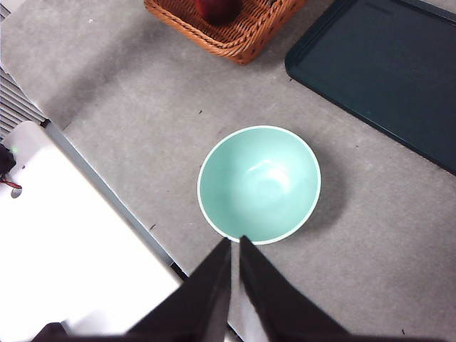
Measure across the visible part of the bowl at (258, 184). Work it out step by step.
True size: about 12.3 cm
Opposite edges: (199, 173), (318, 195)
Size in pixels = sqrt((318 - 199)^2 + (195 - 173)^2) = 121 px
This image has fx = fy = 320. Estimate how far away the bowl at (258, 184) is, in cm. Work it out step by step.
Distance = focal length * true size / size in pixels = 320 * 12.3 / 121 = 32.5 cm
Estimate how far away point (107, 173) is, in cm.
42.5
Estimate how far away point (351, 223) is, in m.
0.321
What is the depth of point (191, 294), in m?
0.081
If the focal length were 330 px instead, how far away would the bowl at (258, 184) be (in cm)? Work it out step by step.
Distance = focal length * true size / size in pixels = 330 * 12.3 / 121 = 33.5 cm
